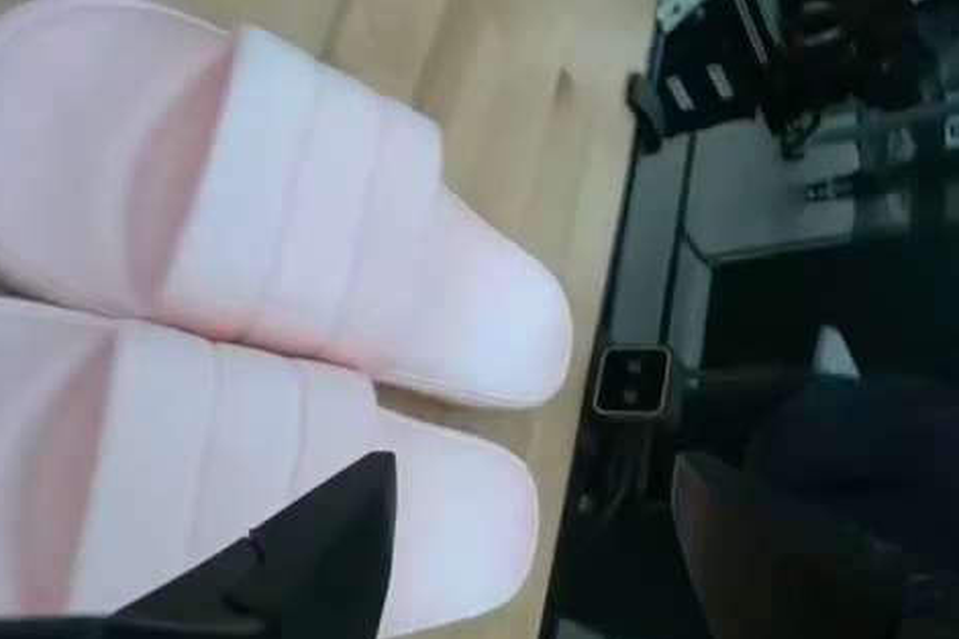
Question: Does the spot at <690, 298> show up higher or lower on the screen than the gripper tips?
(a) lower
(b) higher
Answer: (b)

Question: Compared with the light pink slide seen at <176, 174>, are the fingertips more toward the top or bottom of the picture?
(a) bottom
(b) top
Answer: (a)

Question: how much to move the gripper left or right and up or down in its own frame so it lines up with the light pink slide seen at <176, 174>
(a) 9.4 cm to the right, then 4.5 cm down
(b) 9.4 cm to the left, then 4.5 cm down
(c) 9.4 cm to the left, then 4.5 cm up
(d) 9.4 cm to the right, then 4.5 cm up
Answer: (c)

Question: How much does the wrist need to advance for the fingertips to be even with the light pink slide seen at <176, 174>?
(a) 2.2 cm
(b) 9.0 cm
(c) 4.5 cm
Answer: (b)

